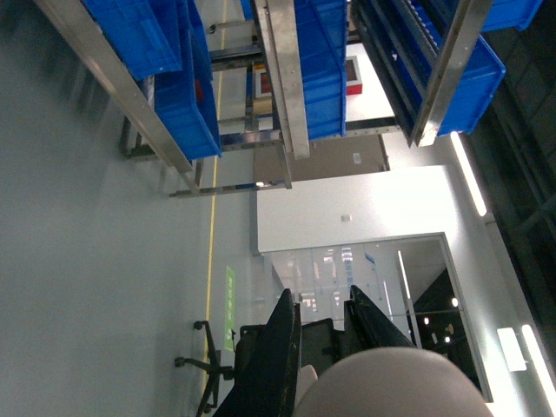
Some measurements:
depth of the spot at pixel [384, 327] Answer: 8.3 cm
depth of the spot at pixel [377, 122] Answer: 158.8 cm
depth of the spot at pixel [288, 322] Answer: 8.5 cm
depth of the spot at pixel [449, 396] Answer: 6.3 cm
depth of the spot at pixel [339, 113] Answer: 135.0 cm
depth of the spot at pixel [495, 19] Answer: 102.4 cm
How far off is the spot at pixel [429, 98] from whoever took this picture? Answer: 126.9 cm
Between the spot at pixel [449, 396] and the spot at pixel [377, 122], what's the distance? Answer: 164.0 cm
